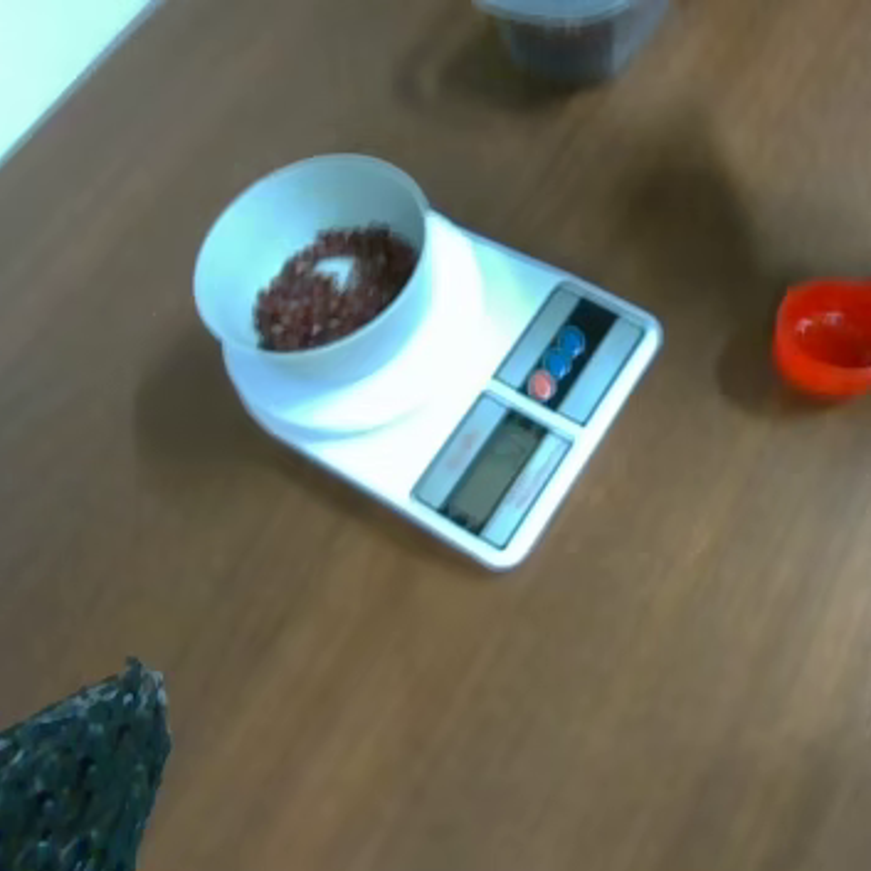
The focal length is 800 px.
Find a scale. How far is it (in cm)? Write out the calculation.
Pixel: (465, 433)
Edge pixels: (358, 485), (504, 247)
Apparent size = √((504 − 358)² + (485 − 247)²) = 279 px
Real size ≈ 15.4 cm
Depth = focal length × real size / apparent size = 800 × 15.4 / 279 = 44.2 cm
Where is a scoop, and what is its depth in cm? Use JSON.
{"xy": [837, 319], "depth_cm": 40.5}
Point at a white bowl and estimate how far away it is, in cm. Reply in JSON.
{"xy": [339, 188], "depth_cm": 42.0}
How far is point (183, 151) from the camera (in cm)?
56.1
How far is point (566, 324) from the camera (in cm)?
42.3
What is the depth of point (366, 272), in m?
0.420
